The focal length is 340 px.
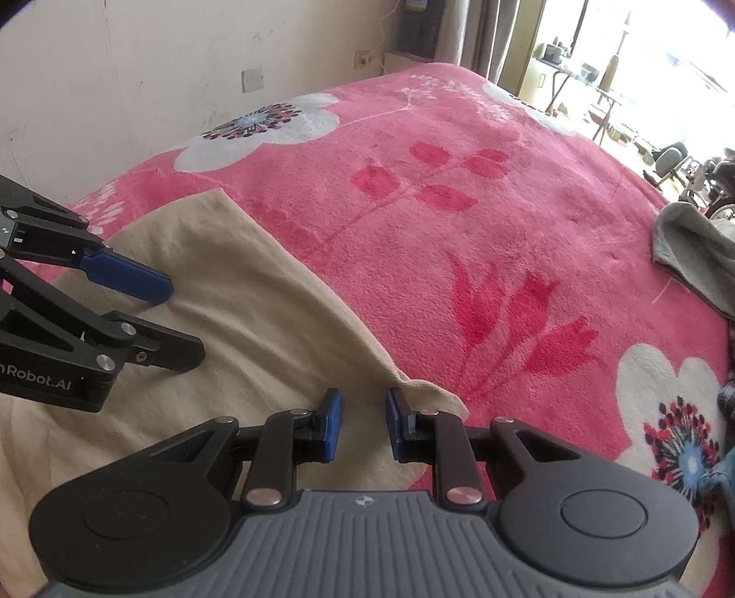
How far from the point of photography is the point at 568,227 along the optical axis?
0.301m

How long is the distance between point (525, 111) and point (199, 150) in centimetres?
51.3

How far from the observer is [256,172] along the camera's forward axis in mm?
288

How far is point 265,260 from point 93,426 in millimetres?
126

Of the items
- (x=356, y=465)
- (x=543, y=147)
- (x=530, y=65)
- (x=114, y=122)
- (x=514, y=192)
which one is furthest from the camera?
(x=530, y=65)

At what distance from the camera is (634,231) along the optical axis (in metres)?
0.319

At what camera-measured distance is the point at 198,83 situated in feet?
2.681

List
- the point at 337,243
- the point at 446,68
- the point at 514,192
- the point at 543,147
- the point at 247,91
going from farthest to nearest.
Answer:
the point at 247,91 > the point at 446,68 > the point at 543,147 > the point at 514,192 > the point at 337,243

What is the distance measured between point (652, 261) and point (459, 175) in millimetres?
255

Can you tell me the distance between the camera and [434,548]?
0.044m

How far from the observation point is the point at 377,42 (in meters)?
1.140

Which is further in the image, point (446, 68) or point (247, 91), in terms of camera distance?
point (247, 91)

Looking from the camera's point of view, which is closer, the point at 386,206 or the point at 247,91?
the point at 386,206

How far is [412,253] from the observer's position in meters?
0.246

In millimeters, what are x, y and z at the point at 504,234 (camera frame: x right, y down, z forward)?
(121, -69, 275)

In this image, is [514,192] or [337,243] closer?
[337,243]

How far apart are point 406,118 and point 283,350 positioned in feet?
1.198

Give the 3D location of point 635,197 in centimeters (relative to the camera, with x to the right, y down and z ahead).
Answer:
(39.7, -17.1, 36.4)

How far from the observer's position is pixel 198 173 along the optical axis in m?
0.286

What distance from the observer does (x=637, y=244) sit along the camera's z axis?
30.6cm

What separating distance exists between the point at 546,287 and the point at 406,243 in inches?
4.67

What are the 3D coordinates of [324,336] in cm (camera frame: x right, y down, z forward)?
(-1.8, 1.0, 14.9)

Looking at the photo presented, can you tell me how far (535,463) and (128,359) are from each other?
13.3cm
